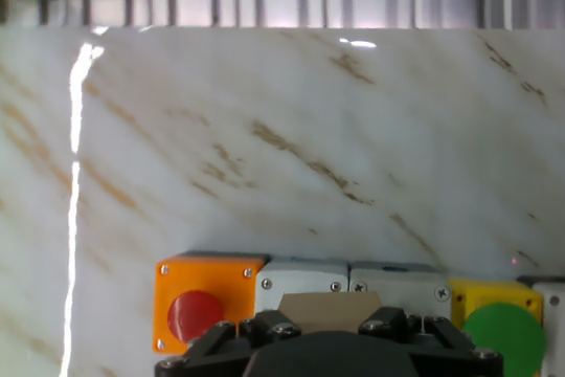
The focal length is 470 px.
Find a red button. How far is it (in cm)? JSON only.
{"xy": [196, 309], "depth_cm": 34.1}
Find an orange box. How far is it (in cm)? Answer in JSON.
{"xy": [220, 275], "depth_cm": 36.3}
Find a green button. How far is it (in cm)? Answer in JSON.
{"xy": [503, 326], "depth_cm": 33.5}
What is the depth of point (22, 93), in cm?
43.1
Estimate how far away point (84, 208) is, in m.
0.430
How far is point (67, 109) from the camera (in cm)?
43.0
